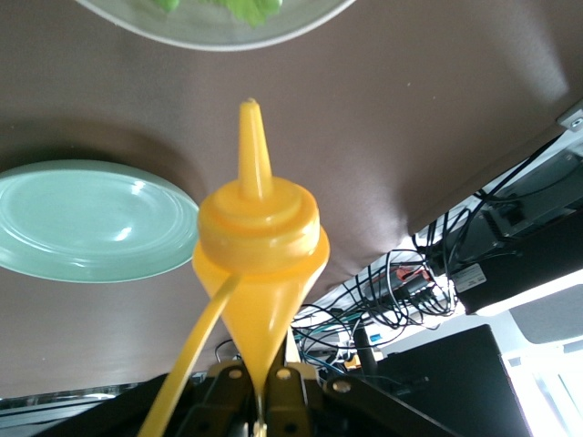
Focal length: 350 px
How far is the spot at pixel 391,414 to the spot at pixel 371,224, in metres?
0.404 metres
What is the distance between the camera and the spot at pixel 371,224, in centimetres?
48.9 centimetres
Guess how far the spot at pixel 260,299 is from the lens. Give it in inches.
4.4 inches
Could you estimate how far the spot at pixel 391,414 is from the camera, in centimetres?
9.6 centimetres
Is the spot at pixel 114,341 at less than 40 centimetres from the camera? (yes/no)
no
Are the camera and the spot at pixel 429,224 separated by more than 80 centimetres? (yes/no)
no
